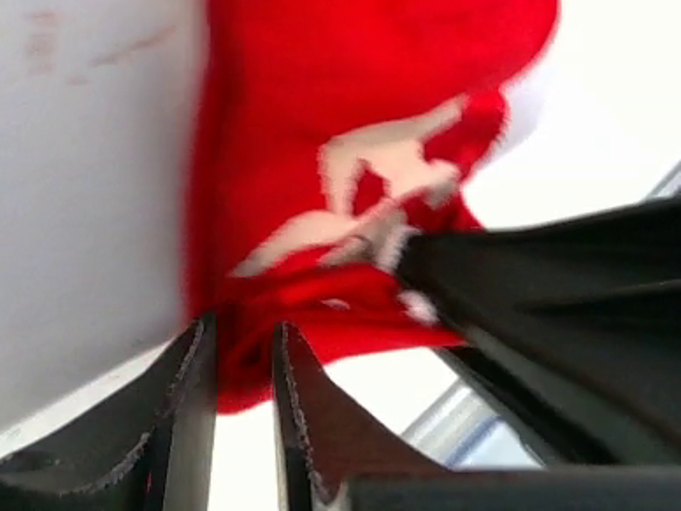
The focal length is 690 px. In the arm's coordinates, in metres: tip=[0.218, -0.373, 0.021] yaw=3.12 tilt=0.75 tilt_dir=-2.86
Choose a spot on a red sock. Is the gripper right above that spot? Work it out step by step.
Red sock: at (364, 55)
Where the gripper would land: (243, 333)
Offset right in the picture ≈ 0.026 m
Offset up in the picture ≈ 0.058 m
Picture right, in the arm's axes = (cos(yaw), sin(yaw)) = (cos(3.12), sin(3.12)) = (-1.000, 0.022)
Picture up, in the arm's axes = (-sin(yaw), cos(yaw)) = (-0.022, -1.000)
Move = offset right * picture right + offset up * picture up = 0.026 * (-1.000, 0.022) + 0.058 * (-0.022, -1.000) = (-0.027, -0.057) m
Goal = tip + move = (0.218, -0.373) + (-0.027, -0.057) = (0.191, -0.430) m
Length of the move = sqrt((-0.027)^2 + (-0.057)^2) = 0.063 m
Lined up (within 0.02 m)? 0.063 >= 0.02, so no
